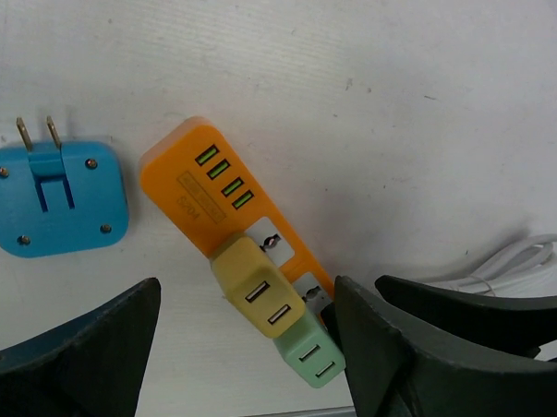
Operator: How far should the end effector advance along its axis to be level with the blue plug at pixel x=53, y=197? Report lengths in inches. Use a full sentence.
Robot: Only counting the approach direction, the blue plug at pixel x=53, y=197 is forward of the fingertip plane by 2.0 in.
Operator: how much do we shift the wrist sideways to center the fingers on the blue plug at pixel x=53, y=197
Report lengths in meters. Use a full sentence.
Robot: For the fingers to line up with the blue plug at pixel x=53, y=197, the hand should shift 0.100 m to the left.
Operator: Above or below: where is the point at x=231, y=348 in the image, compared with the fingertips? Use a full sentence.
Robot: The point at x=231, y=348 appears below the fingertips in the image.
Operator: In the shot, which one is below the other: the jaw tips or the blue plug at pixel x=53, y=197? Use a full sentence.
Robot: In the shot, the jaw tips are below the blue plug at pixel x=53, y=197.
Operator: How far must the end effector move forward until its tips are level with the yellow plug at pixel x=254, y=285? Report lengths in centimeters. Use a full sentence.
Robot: The forward offset of the yellow plug at pixel x=254, y=285 from the gripper's fingertips along the gripper's pointing direction is 0.8 cm.
